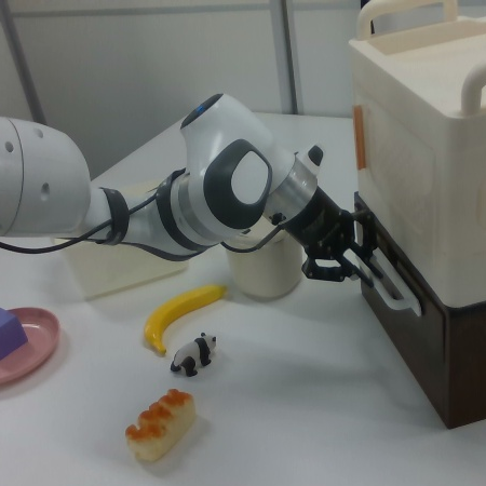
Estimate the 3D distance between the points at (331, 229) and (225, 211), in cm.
18.8
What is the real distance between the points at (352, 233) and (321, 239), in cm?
6.0
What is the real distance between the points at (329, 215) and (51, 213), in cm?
39.0
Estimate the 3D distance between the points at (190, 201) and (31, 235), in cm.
19.2
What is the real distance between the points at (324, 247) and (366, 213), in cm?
7.5
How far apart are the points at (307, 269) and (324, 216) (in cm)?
9.4
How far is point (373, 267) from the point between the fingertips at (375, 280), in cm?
3.0
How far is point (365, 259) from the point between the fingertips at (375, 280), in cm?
4.8
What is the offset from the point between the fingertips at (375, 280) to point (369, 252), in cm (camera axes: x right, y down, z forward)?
-1.2, -4.1, -2.9
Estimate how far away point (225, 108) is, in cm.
78.0
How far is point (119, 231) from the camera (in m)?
0.765
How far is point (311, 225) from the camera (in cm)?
86.2
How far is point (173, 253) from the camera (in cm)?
82.3
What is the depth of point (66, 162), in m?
0.596
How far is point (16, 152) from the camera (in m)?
0.564
